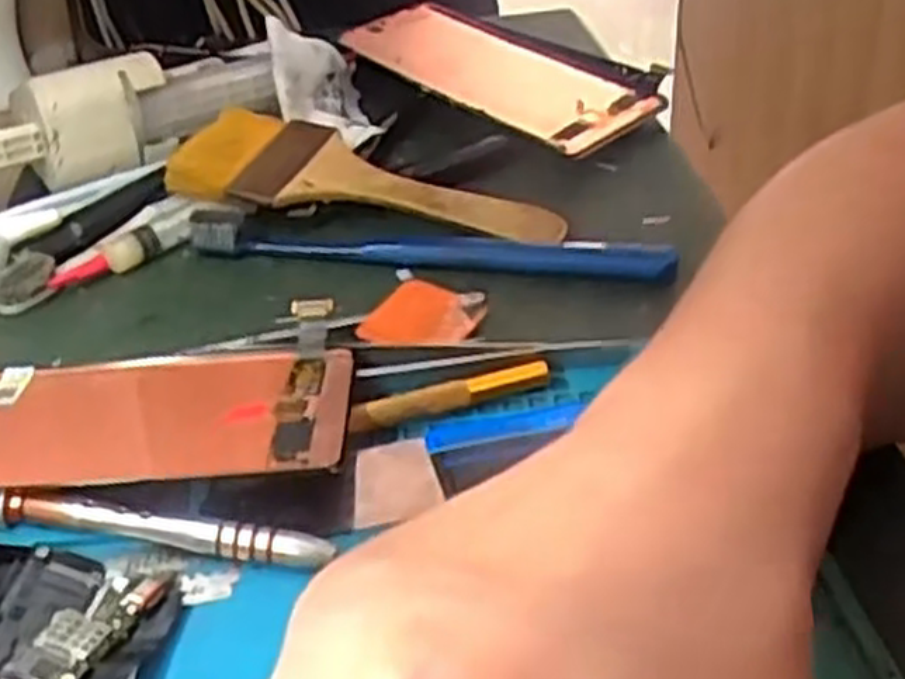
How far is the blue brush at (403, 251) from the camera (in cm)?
41.3
